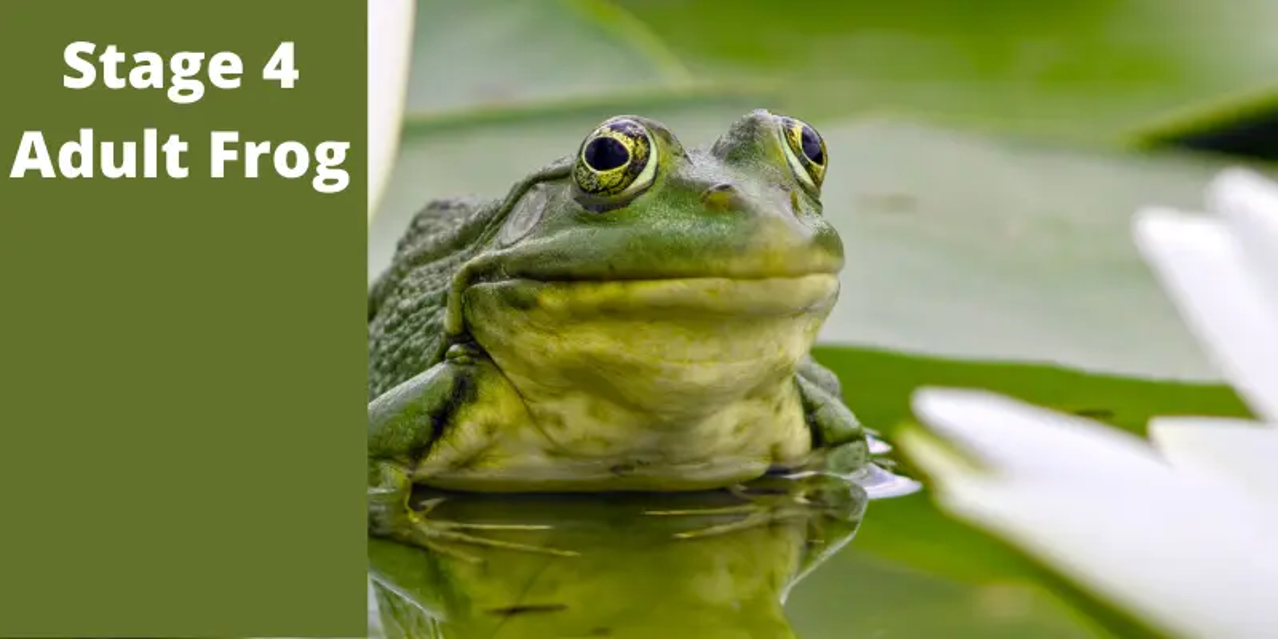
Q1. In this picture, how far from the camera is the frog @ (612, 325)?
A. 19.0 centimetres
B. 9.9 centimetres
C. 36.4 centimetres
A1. C

